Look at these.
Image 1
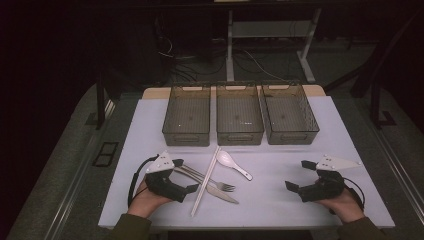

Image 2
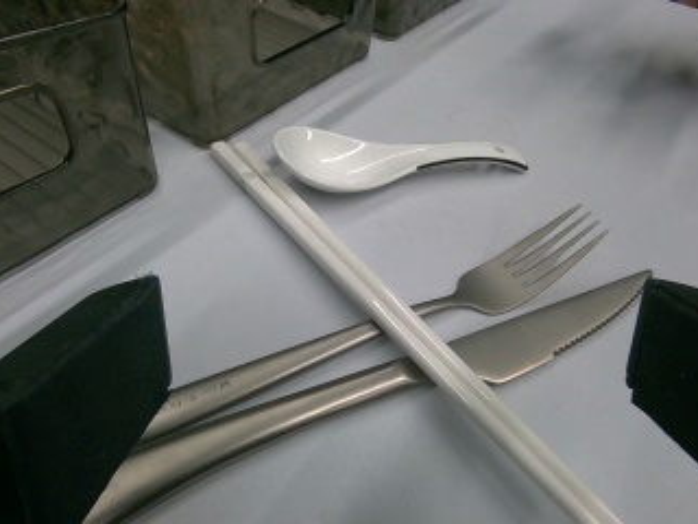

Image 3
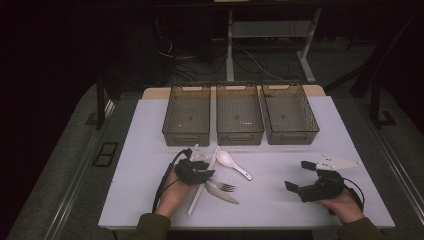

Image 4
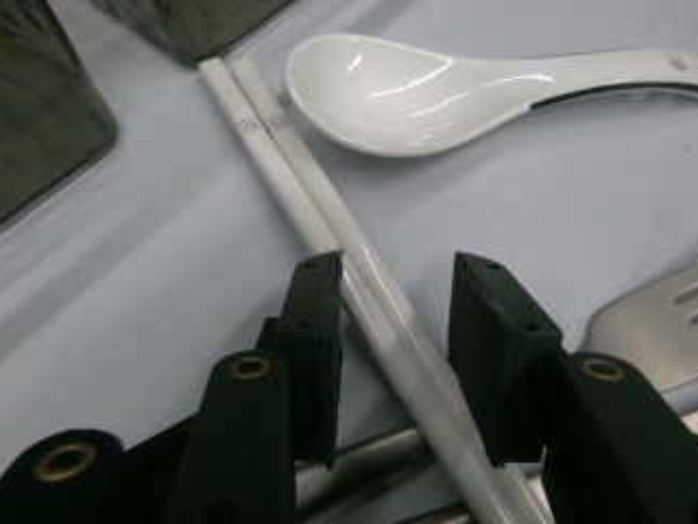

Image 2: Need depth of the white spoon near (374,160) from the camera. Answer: 23.0 cm
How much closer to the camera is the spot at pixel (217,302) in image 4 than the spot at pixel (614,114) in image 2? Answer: 18.5 cm
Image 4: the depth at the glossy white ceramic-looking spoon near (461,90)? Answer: 13.7 cm
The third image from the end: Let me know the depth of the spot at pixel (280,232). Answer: 20.6 cm
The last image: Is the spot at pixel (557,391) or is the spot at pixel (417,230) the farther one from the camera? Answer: the spot at pixel (417,230)
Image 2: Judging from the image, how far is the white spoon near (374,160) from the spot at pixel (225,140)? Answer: 7.7 cm
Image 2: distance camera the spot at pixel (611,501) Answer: 14.6 cm
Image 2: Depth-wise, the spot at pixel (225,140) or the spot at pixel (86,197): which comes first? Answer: the spot at pixel (86,197)
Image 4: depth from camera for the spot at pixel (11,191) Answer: 12.4 cm
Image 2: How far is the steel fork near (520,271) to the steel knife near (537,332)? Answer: 3.2 cm
